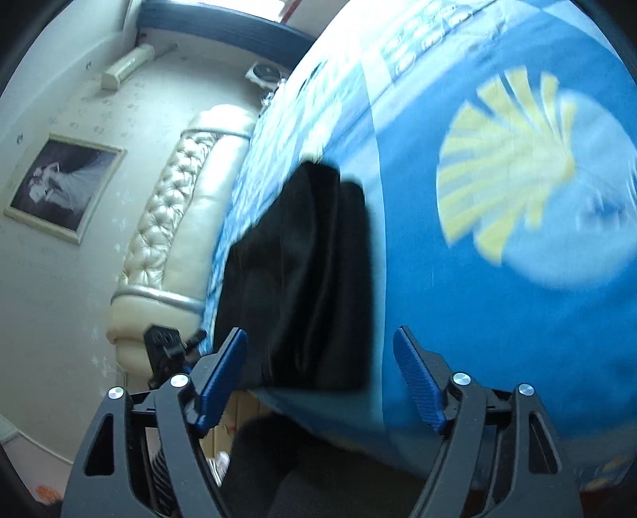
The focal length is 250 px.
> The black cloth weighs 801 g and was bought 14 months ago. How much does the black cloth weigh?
The black cloth weighs 801 g.
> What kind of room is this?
A bedroom.
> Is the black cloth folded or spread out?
The black cloth is folded.
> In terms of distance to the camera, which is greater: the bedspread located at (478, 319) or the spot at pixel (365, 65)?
spot at pixel (365, 65)
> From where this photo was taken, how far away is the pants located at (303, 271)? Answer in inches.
7.0
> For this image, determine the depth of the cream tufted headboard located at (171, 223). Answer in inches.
47.7
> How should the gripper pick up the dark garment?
Pinch it gently, keeping the folds together.
